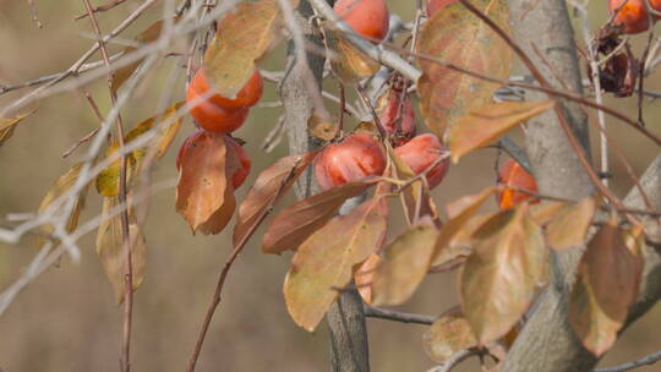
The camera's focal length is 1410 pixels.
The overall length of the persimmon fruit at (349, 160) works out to 5.4 centimeters.
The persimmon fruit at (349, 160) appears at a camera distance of 105.7 centimeters.
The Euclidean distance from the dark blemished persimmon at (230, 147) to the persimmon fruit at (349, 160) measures 10.0 centimeters.
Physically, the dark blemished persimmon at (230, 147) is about 5.7 centimeters in length.
